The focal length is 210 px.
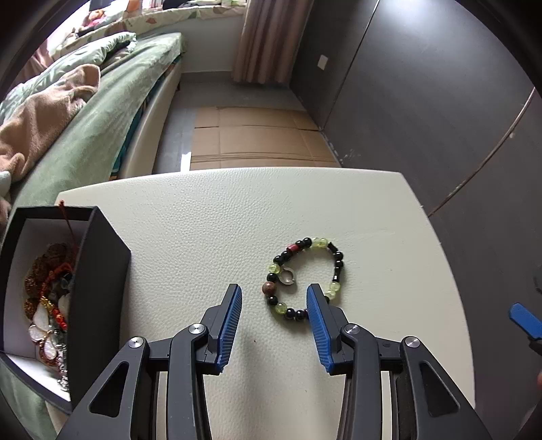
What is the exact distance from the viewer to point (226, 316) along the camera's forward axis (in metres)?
0.085

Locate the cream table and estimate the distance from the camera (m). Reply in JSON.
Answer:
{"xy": [210, 217], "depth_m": 0.161}

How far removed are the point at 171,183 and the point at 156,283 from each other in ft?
0.301

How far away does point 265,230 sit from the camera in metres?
0.165

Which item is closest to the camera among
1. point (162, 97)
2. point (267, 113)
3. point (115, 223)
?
point (115, 223)

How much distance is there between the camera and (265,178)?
192 millimetres

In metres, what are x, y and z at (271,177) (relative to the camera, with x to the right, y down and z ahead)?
(-0.001, -0.055, 0.193)

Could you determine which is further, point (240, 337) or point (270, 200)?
point (270, 200)

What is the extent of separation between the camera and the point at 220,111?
0.991 meters

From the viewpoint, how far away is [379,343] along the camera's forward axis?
0.227ft

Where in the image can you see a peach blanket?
(41,115)

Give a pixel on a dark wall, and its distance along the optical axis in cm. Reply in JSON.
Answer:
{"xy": [423, 102], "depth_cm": 41.9}

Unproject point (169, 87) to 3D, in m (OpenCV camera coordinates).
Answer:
(-0.490, -0.703, 0.712)

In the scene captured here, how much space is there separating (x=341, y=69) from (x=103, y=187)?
3.586ft

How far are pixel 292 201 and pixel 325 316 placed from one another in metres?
0.120

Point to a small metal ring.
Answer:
(287, 276)

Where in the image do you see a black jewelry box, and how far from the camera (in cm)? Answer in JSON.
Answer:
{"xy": [102, 281], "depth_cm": 8.9}

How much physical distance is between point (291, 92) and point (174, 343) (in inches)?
65.44

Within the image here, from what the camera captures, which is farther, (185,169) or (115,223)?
(185,169)

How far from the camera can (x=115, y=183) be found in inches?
6.17

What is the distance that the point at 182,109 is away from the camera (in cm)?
95.4

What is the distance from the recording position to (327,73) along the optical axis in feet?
2.798
